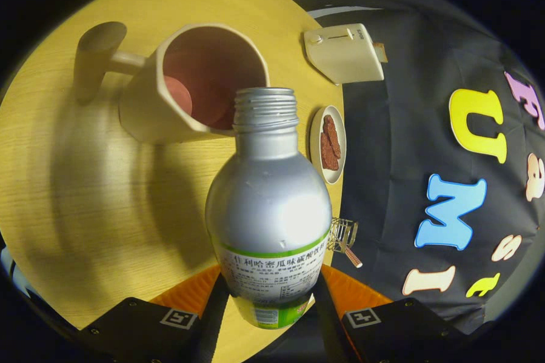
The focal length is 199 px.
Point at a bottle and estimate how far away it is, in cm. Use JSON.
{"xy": [268, 204], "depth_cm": 7.5}
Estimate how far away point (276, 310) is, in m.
0.105
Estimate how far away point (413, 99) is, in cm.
54.8
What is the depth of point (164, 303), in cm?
7.9
